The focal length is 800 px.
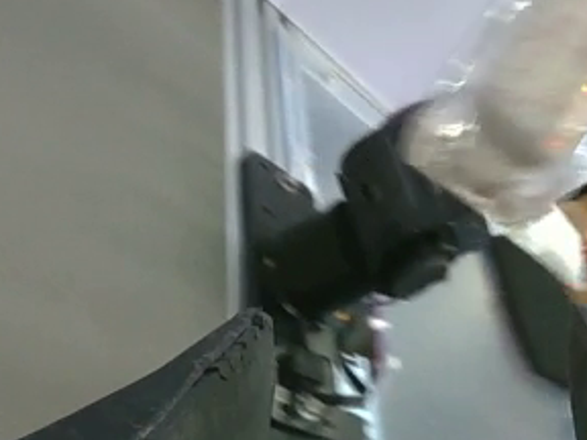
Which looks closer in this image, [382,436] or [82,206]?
[82,206]

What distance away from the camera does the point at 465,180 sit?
0.319 ft

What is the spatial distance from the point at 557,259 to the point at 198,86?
60.6cm

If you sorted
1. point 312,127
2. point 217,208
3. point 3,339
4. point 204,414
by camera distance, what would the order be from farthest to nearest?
point 312,127 > point 217,208 > point 3,339 > point 204,414

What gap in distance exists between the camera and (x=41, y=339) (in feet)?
1.18

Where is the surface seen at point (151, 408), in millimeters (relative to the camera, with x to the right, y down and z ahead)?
(-17, 23, 100)

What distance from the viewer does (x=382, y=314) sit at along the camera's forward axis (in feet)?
1.97

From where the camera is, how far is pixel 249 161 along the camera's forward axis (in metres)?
0.55

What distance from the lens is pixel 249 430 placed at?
0.431ft

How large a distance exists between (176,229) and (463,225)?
16.4 centimetres

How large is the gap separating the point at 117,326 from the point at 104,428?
0.31 meters

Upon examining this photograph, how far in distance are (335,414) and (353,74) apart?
0.42m

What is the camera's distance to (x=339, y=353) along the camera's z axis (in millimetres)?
509

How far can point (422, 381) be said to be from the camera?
23.77 inches

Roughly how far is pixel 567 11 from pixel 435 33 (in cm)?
70.4

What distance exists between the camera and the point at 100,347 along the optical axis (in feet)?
1.25

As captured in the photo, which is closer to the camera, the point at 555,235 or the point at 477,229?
the point at 477,229

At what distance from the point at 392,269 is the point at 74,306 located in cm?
16.2

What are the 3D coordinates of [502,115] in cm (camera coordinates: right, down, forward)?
(2.4, -1.2, 9.0)

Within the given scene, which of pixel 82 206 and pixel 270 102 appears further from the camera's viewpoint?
pixel 270 102

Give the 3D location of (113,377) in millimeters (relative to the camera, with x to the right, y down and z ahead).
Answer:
(-81, 72, 378)

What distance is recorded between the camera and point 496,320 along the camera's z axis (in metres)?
0.79

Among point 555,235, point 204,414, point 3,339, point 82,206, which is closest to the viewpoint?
point 204,414
